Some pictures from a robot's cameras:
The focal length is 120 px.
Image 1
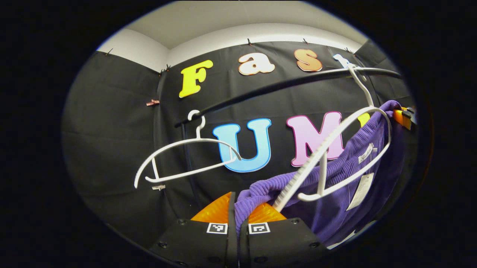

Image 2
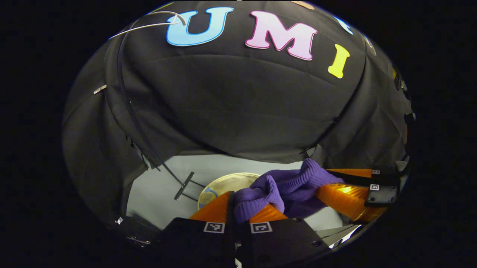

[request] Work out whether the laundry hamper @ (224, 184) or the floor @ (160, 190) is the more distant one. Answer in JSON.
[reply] {"estimate": "floor"}
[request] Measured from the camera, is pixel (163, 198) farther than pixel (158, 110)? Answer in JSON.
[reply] {"estimate": true}
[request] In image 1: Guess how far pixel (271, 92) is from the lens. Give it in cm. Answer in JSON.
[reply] {"estimate_cm": 19}
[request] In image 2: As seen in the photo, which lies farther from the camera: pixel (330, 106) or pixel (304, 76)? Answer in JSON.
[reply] {"estimate": "pixel (330, 106)"}
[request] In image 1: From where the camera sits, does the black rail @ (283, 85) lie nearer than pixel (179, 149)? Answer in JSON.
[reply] {"estimate": true}
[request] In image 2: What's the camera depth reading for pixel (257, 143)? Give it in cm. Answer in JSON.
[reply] {"estimate_cm": 88}
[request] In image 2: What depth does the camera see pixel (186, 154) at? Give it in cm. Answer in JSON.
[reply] {"estimate_cm": 108}
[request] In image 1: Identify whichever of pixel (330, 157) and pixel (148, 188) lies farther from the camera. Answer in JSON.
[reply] {"estimate": "pixel (148, 188)"}
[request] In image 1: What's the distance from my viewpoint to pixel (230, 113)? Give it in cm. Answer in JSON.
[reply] {"estimate_cm": 64}
